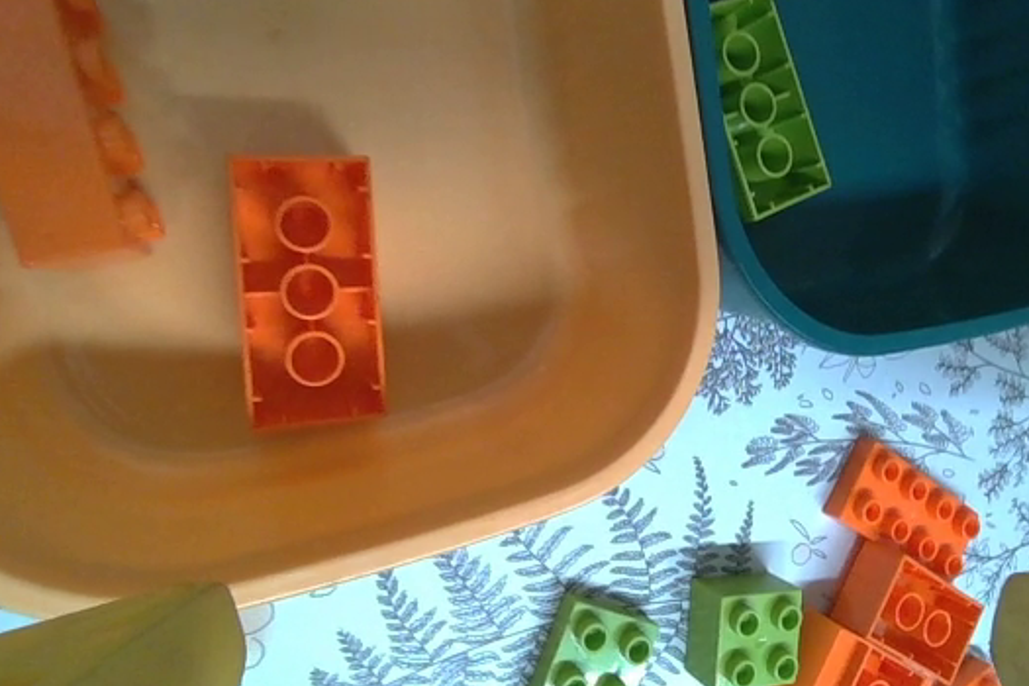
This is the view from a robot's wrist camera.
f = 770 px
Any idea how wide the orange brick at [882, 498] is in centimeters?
3 centimetres.
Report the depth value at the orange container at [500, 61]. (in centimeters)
22 centimetres.
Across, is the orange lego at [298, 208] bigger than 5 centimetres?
No.
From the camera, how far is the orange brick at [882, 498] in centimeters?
28 centimetres.
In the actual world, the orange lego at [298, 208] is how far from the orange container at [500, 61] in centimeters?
7 centimetres.
